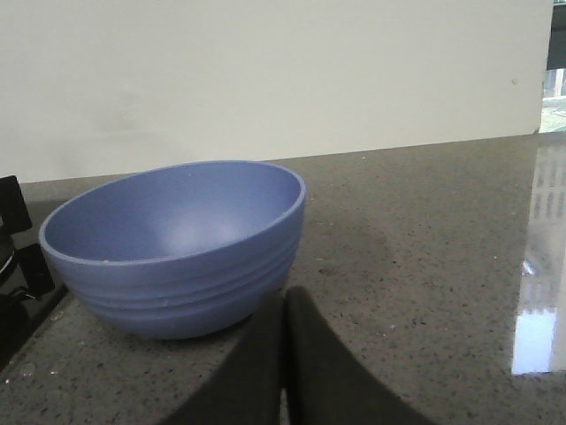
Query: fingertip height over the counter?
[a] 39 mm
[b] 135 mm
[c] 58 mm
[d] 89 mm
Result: [d]
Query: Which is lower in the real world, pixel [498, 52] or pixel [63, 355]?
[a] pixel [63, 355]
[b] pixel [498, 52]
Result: [a]
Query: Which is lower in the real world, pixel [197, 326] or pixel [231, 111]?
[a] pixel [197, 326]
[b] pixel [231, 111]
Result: [a]
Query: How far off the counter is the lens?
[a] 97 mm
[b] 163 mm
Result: [b]
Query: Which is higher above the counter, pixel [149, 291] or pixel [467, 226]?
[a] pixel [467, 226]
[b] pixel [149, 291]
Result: [b]
